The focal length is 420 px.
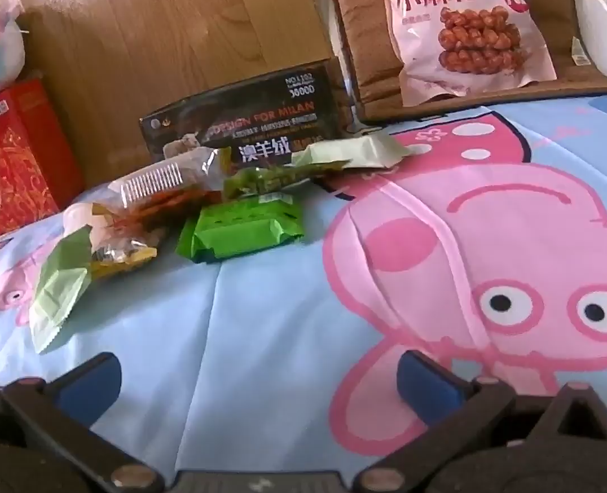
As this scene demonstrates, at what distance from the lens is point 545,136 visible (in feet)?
1.012

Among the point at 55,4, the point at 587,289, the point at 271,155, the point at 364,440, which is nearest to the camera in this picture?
the point at 364,440

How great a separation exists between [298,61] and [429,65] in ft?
0.589

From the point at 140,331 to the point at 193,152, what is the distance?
0.143 m

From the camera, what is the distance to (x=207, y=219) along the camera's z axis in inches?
10.70

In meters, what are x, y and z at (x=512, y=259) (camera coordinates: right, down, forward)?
(0.108, 0.006, 0.198)

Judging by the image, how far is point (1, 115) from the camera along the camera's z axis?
0.430m

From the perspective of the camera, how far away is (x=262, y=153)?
38.2 cm

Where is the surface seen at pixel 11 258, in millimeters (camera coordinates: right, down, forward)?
(-325, 11, 389)

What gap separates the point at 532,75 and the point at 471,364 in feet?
1.456

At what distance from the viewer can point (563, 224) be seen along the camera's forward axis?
0.682 feet

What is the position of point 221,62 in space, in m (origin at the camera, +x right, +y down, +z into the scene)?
(-0.105, -0.250, 0.524)

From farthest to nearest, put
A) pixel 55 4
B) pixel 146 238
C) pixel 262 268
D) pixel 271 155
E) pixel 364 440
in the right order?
pixel 55 4 → pixel 271 155 → pixel 146 238 → pixel 262 268 → pixel 364 440

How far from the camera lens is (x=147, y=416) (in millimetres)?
168

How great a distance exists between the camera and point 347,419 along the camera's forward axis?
0.487ft

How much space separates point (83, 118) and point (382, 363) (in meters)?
0.578

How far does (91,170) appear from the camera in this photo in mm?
589

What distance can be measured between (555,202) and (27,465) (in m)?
0.274

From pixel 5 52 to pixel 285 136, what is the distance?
411 mm

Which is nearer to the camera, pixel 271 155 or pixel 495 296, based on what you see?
pixel 495 296

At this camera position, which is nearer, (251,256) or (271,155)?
(251,256)

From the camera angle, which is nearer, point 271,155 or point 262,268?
point 262,268

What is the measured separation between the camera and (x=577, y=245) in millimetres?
192
